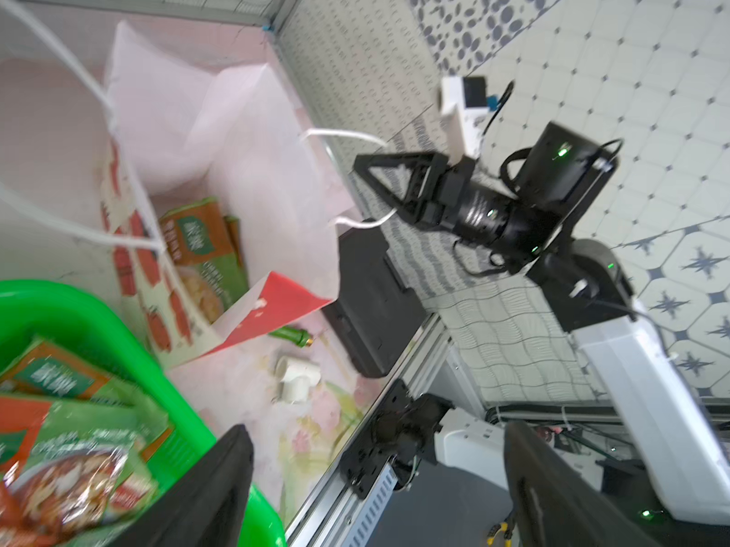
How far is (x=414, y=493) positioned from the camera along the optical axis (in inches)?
22.67

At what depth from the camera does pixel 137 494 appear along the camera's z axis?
298 millimetres

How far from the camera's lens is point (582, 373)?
621 mm

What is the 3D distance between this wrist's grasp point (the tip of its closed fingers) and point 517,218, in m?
0.264

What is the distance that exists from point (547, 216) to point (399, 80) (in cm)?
43.1

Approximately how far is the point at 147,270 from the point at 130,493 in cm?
20.5

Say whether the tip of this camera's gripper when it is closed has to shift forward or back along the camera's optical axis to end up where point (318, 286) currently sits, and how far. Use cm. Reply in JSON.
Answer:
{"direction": "forward", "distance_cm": 17.9}

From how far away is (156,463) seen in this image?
34.6 cm

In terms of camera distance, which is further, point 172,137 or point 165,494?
point 172,137

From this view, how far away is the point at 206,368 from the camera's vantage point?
0.414m

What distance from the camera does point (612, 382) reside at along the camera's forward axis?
27.8cm

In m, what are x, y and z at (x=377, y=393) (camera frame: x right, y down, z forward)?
(0.025, 0.212, 0.586)

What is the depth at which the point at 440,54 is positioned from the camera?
521mm

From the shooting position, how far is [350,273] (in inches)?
21.00

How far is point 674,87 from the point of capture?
0.372 meters

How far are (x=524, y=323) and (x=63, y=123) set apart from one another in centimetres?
80.1

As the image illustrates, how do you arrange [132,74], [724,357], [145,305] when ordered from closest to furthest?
[132,74], [145,305], [724,357]

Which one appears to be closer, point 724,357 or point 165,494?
point 165,494

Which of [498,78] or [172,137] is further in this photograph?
[498,78]

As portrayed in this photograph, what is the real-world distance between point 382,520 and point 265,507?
11.23 inches

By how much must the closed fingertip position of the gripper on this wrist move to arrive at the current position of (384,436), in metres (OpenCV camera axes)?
(0.029, 0.201, 0.409)

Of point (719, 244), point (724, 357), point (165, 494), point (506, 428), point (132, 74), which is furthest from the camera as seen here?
point (724, 357)

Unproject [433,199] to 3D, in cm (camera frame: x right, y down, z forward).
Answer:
(6.4, -6.4, 28.1)

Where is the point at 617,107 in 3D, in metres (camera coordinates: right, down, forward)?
(0.359, -0.221, 0.413)

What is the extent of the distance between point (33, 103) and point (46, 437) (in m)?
0.346

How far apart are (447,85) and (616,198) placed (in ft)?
1.184

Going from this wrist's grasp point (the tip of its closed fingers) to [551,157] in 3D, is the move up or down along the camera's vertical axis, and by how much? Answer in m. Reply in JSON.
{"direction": "up", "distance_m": 0.143}
